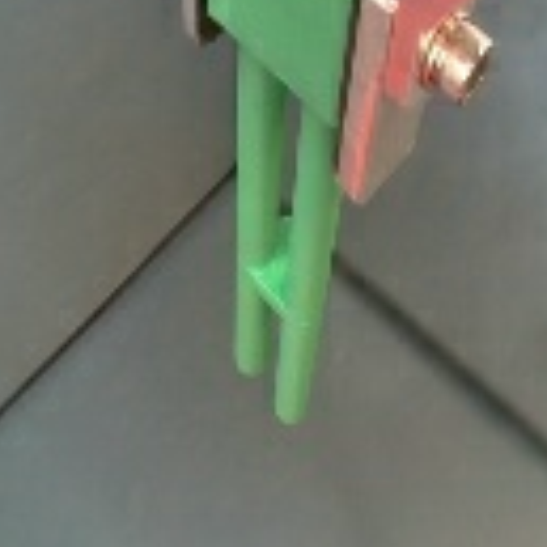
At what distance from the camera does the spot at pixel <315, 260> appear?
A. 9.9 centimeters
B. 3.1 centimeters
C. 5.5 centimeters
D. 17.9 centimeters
D
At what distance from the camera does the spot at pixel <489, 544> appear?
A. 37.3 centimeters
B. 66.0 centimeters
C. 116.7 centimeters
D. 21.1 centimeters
A
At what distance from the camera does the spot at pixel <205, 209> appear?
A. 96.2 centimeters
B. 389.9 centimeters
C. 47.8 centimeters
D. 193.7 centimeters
C
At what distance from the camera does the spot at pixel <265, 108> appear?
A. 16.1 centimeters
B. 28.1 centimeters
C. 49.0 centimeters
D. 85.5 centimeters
A
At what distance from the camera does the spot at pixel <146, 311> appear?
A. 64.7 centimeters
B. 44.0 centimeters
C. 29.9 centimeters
B
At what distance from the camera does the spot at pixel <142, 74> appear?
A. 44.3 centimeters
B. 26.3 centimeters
A
